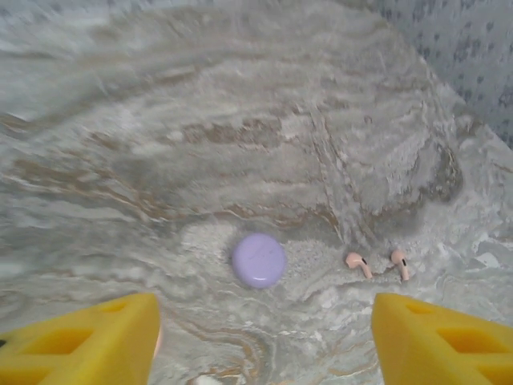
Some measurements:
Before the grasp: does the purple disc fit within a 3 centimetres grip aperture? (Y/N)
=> N
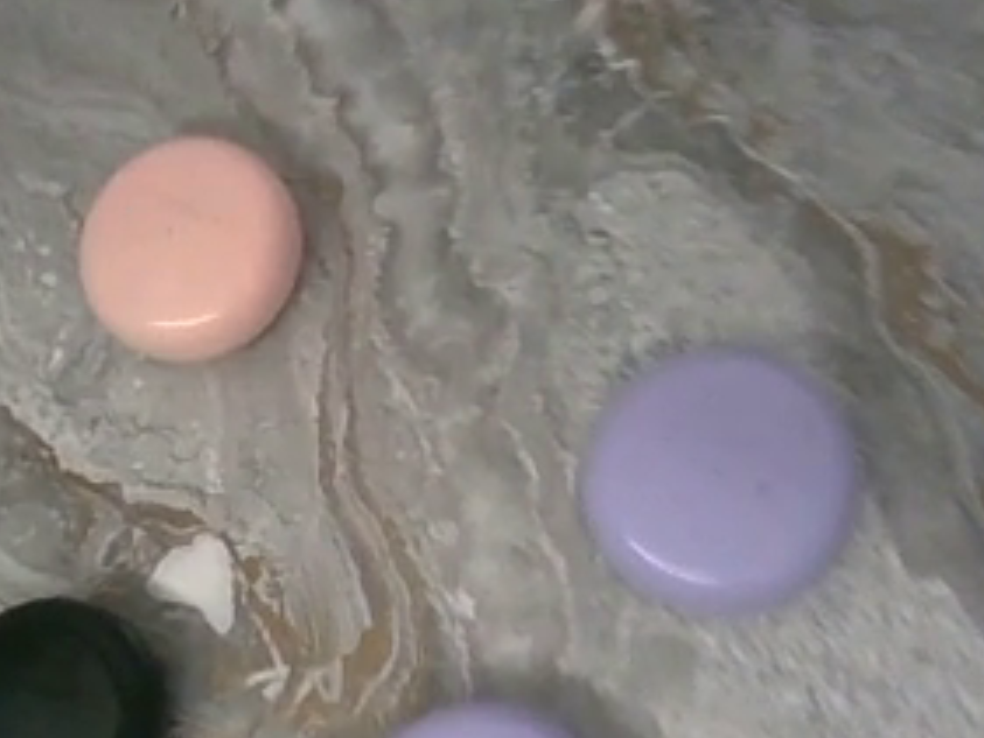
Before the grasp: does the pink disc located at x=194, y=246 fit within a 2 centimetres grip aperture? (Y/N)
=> N
